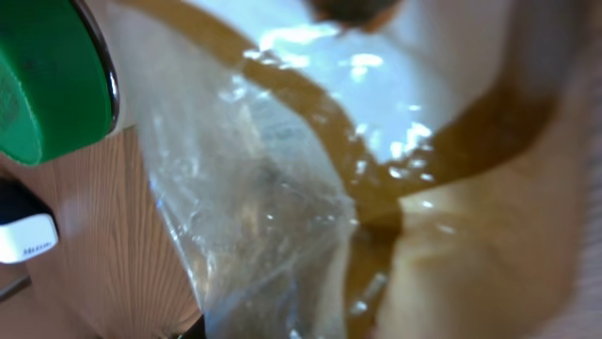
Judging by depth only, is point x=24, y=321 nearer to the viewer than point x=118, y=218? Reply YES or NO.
NO
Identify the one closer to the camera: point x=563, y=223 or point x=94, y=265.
point x=563, y=223
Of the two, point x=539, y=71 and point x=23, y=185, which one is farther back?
point x=23, y=185
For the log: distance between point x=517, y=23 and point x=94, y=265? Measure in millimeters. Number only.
516
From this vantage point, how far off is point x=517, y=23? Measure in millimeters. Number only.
92
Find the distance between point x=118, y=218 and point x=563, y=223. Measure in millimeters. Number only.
342
